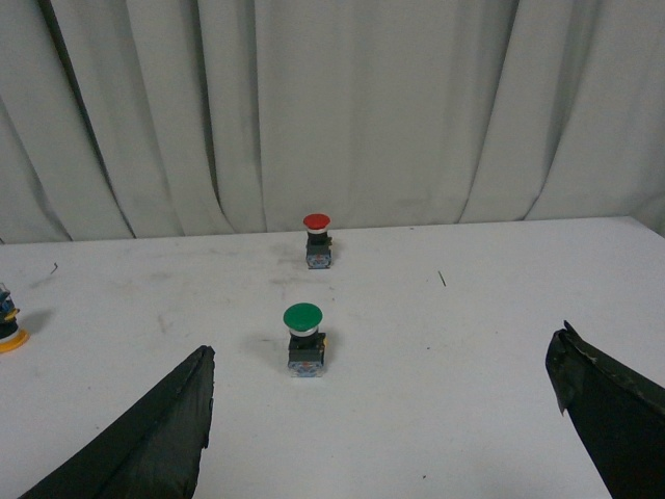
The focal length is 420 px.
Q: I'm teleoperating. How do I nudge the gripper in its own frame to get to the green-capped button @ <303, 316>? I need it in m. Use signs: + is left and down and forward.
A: 0.037, 0.183, 0.242
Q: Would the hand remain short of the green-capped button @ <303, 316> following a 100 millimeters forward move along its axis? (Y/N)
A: Y
